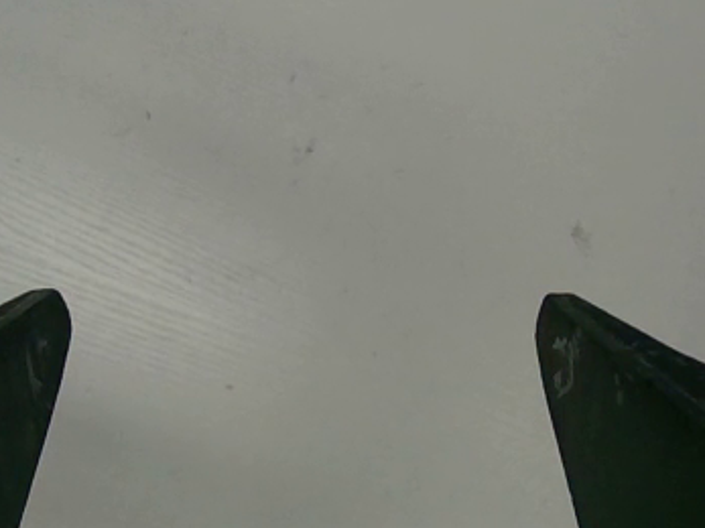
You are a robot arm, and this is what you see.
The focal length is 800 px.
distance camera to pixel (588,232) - 529 millimetres
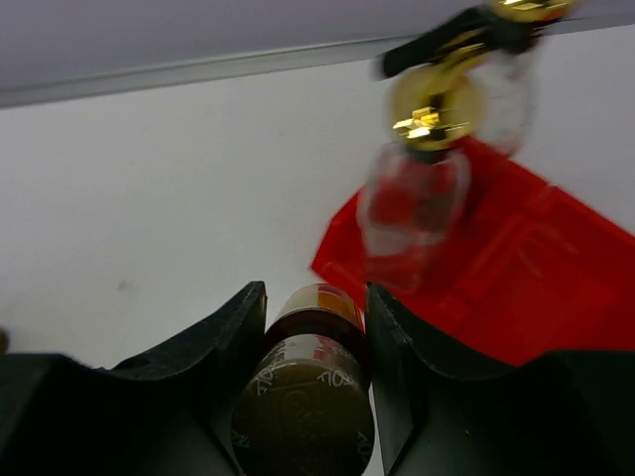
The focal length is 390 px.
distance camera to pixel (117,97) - 493 millimetres
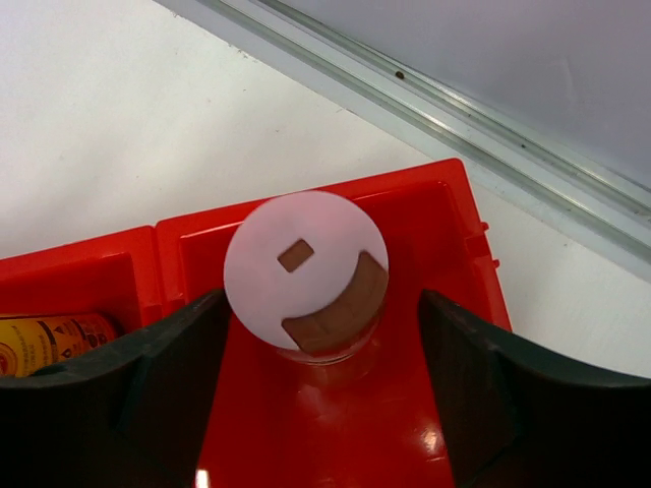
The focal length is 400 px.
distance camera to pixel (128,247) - 149 millimetres
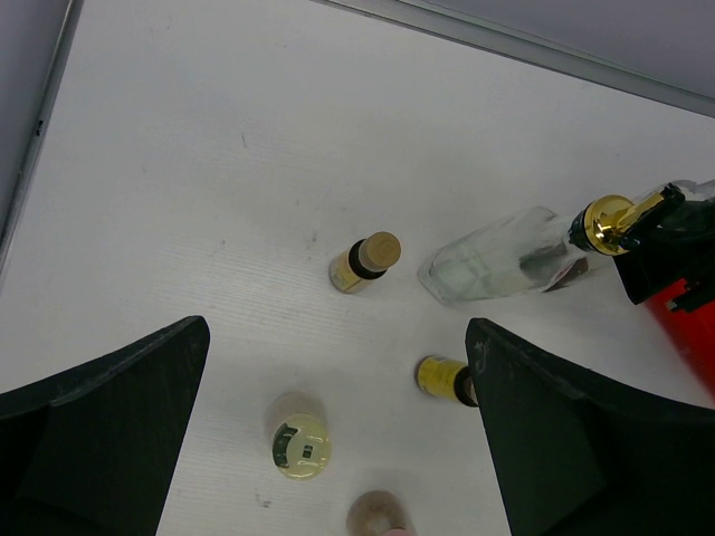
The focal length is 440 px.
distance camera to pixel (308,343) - 459 millimetres
